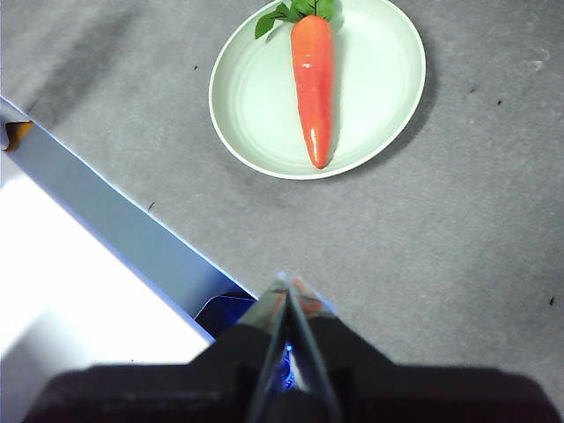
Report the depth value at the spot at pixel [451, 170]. 33.1 cm
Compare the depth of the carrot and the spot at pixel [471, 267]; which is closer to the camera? the spot at pixel [471, 267]
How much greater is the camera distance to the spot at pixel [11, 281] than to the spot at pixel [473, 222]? 9.5 cm
